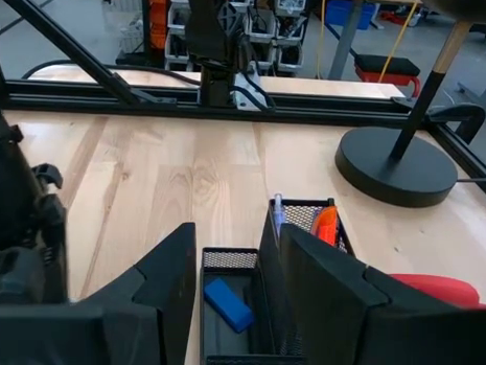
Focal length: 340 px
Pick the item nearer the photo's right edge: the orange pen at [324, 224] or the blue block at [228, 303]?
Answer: the orange pen
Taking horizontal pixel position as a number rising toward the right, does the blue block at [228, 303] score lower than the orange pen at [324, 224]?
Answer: yes
